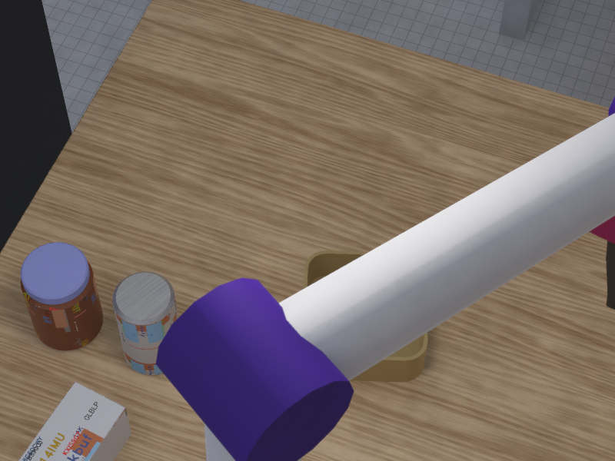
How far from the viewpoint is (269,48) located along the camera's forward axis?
182.2 cm

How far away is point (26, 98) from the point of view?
211.1 centimetres

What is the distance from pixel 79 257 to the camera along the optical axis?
1.505 metres

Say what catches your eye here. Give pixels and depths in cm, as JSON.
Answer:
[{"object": "jar", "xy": [61, 296], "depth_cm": 147.9}]

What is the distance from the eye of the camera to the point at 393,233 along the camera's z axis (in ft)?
5.454

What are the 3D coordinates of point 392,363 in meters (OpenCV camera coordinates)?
(0.093, 0.146, 1.518)

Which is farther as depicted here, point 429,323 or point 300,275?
point 300,275

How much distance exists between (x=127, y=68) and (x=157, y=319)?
463mm

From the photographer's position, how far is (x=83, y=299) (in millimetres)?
1501

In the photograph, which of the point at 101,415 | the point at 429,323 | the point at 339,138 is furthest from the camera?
the point at 339,138

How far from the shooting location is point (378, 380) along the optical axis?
1552 mm

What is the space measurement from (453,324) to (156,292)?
1.154ft

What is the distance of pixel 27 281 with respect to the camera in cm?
148.8

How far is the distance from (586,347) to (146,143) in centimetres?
59.3

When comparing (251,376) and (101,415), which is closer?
(251,376)

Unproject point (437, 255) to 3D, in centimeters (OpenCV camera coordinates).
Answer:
(8.4, 1.6, 89.8)

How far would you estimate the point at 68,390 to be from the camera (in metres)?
1.475

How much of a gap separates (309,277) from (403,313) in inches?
28.79
